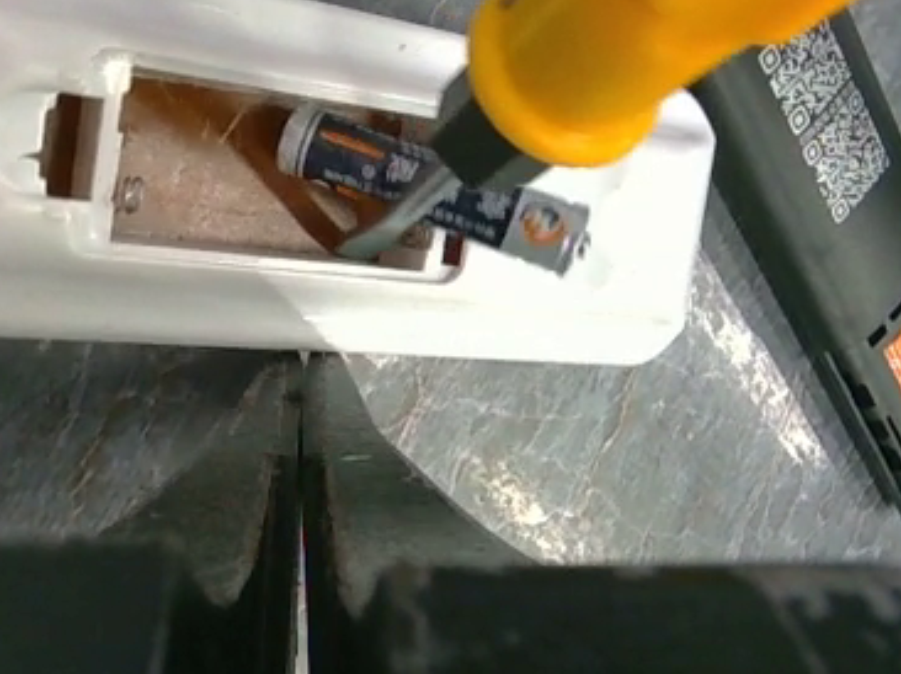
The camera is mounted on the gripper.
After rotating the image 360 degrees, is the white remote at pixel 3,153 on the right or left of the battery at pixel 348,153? Left
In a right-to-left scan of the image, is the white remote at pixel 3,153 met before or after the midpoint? After
